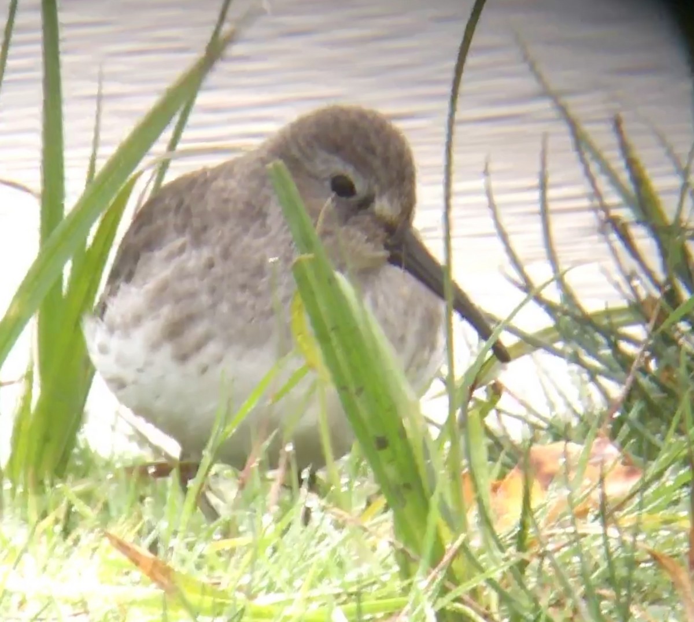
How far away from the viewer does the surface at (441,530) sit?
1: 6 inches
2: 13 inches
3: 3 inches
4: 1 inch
2
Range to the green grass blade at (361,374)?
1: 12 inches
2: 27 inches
1
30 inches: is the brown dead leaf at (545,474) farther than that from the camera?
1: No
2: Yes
1
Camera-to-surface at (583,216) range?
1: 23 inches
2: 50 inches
1
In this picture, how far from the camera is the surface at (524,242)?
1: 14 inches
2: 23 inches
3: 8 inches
2
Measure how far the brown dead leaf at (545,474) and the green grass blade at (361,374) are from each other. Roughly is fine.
4 inches
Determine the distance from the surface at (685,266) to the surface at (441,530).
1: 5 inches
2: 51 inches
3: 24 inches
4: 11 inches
1
